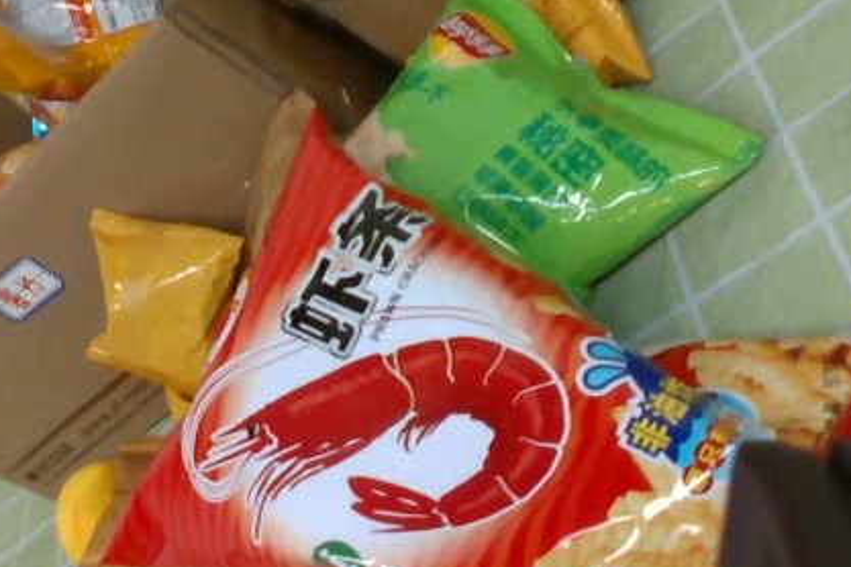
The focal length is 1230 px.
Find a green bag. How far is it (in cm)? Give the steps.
Position in the image: (564, 168)
Edge pixels: (409, 64), (675, 223)
Span in pixels = sqrt((675 - 409)^2 + (223 - 64)^2) = 310 px
Physical span: about 11.2 cm
Distance = focal length * physical span / span in pixels = 1230 * 11.2 / 310 = 44.4 cm
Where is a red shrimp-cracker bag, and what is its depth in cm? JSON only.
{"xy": [415, 427], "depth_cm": 33.7}
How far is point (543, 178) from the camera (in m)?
0.414
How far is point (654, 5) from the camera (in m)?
0.498
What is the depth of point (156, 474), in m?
0.382
